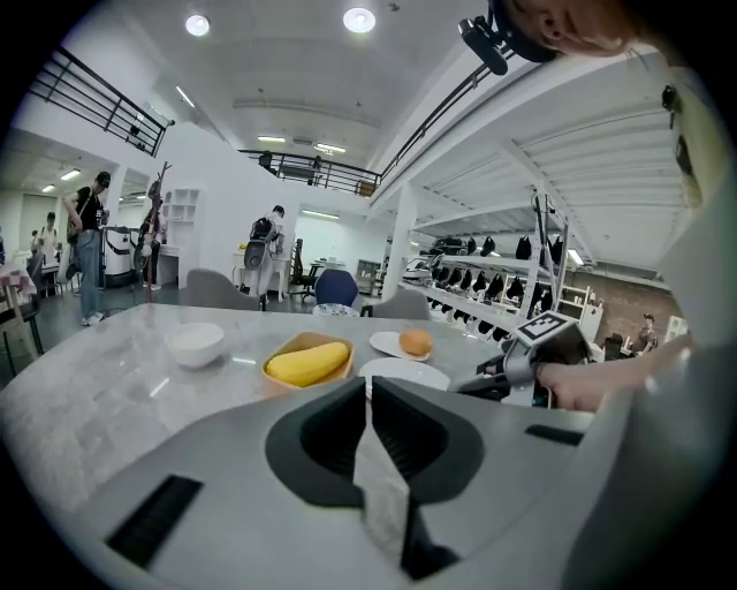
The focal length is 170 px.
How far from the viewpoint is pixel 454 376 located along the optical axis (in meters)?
0.347

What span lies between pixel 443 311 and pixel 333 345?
2.337 m

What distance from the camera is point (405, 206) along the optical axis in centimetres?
256.8

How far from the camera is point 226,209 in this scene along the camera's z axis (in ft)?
7.826

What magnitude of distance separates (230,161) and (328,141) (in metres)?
2.802

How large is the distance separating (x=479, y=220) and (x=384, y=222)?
3.981 metres

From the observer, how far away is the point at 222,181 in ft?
7.368

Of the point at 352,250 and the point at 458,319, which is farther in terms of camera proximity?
the point at 352,250

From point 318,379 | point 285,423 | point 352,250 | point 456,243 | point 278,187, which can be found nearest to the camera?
point 285,423

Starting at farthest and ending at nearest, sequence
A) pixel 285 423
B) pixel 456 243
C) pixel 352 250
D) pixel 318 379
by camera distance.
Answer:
pixel 352 250 > pixel 456 243 > pixel 318 379 > pixel 285 423

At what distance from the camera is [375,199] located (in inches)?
158.97

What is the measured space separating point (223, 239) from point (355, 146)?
4068mm

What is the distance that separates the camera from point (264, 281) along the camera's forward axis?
240.2 cm

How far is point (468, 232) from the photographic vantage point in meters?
1.886

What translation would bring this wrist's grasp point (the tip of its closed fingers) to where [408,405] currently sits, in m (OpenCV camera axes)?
(0.010, -0.003, -0.039)

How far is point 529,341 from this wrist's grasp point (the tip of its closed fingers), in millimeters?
185

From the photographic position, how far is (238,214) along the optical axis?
8.242 feet

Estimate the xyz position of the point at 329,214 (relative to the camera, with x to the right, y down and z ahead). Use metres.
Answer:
(-1.127, -2.273, 4.642)

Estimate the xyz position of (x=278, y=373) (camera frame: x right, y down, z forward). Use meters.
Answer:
(-0.116, 0.101, 0.195)

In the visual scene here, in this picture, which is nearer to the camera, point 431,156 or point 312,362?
point 312,362

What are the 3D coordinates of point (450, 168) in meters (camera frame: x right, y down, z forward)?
(1.138, -1.766, 2.000)

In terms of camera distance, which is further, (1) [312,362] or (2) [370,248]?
(2) [370,248]

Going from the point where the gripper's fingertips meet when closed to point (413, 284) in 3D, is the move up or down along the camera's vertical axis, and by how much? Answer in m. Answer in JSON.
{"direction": "up", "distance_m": 0.202}

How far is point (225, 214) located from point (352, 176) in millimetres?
3399

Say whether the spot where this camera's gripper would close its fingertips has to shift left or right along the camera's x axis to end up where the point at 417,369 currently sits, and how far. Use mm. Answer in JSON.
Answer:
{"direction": "right", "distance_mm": 90}

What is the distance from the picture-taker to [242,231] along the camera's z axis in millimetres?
2586

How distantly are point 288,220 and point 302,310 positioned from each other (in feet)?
5.691
